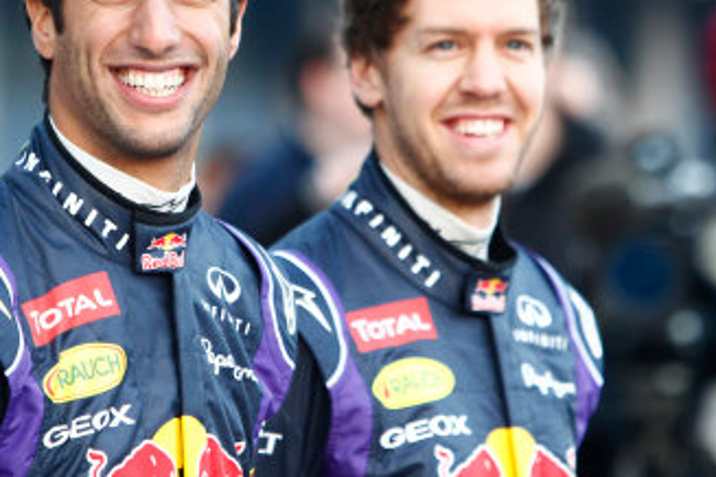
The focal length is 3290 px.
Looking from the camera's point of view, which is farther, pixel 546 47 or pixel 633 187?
pixel 633 187

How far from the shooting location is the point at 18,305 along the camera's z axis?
3.76m

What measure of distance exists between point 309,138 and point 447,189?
5.06 metres

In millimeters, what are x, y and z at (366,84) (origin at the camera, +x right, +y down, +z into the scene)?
(14, -240, 5118)

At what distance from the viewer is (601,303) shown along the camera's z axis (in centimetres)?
797

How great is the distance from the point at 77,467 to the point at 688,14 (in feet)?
100

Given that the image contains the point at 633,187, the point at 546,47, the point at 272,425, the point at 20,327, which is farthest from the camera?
the point at 633,187

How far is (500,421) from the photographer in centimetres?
472

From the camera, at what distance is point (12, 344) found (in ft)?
12.0

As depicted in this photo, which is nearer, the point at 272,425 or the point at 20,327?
the point at 20,327

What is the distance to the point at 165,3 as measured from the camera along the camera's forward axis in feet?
13.0

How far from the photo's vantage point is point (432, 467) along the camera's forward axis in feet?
15.0

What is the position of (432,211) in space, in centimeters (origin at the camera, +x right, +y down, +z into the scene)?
(11, -4, 494)

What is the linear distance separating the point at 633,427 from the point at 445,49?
3.36 metres

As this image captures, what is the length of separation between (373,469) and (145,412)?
0.75m

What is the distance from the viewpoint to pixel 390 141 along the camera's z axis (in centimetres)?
502

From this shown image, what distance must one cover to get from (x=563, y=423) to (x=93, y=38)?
127 cm

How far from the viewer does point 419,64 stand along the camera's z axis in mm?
4882

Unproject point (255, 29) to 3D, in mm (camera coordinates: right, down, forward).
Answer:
(-755, -1535, 24115)

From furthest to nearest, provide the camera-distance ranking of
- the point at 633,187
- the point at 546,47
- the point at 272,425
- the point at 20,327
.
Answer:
1. the point at 633,187
2. the point at 546,47
3. the point at 272,425
4. the point at 20,327

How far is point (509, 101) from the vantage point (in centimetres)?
483

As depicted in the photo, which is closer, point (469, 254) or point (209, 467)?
point (209, 467)

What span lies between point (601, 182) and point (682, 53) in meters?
25.6
